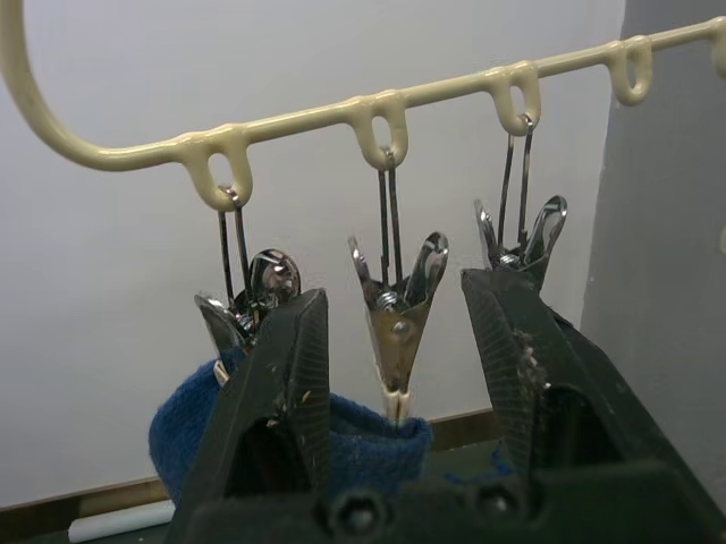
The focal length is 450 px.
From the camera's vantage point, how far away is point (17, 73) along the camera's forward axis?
0.095 metres

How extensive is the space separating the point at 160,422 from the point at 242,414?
109 millimetres

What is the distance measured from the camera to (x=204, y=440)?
0.065 meters

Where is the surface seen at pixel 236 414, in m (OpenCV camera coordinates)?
(-0.020, 0.021, 0.067)

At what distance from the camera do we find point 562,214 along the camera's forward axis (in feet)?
0.537

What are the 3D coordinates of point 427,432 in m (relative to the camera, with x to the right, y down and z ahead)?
(0.021, 0.056, 0.155)

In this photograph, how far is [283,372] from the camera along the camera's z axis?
7.2 cm

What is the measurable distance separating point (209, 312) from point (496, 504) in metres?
0.109

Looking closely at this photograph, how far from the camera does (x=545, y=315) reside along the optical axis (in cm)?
7.7

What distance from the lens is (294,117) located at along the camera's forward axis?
12.2cm

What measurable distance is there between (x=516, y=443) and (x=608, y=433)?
1.5cm

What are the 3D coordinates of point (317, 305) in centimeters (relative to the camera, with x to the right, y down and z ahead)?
(-1.2, 0.8, 10.8)

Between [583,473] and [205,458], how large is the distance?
0.050 m

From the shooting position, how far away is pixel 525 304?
8.0 cm

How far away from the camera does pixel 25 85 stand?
0.094 meters

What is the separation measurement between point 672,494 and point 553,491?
1.3cm

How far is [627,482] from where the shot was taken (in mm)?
53
